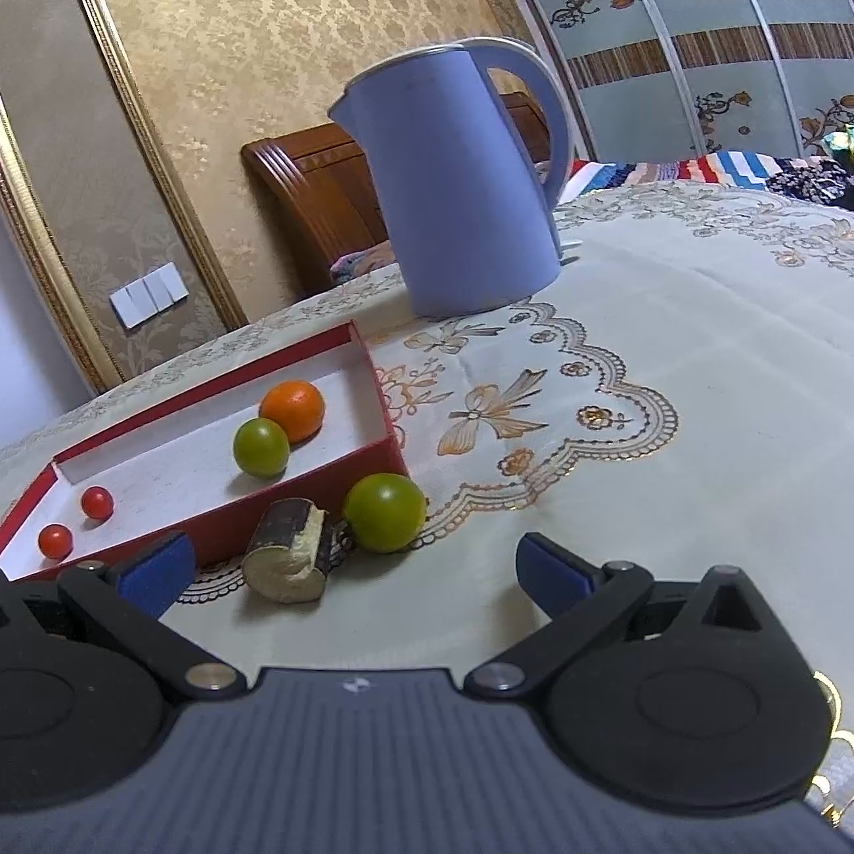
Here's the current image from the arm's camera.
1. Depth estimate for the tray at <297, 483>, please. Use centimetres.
Somewhere near 21.7 cm.
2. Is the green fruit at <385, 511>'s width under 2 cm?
no
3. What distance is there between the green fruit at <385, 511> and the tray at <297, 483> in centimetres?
About 4.6 cm apart.
